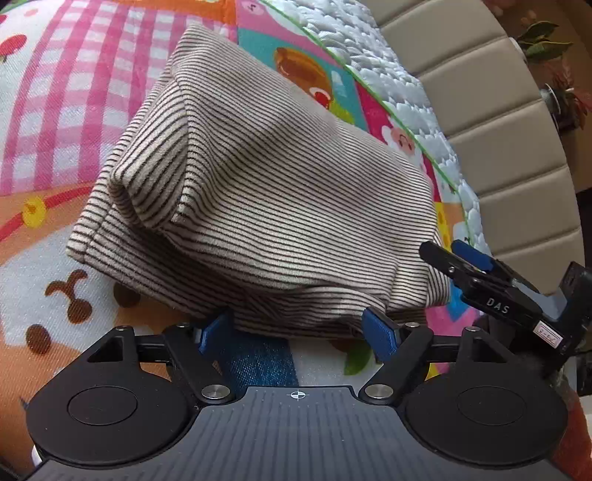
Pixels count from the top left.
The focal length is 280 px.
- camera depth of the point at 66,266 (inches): 4.2
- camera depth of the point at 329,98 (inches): 11.6
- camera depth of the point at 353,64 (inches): 15.3
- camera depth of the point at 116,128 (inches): 5.0
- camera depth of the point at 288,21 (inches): 11.2
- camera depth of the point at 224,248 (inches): 4.9
